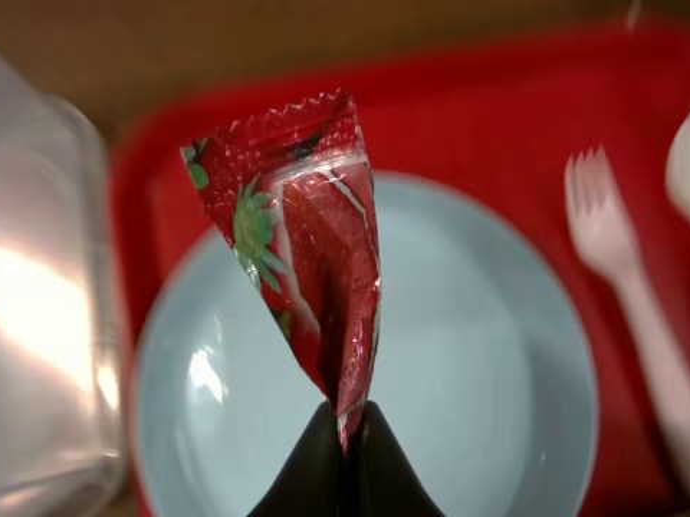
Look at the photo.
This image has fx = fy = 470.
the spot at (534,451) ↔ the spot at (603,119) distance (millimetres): 156
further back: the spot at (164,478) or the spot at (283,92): spot at (283,92)
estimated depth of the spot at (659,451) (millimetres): 197
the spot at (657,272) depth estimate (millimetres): 207
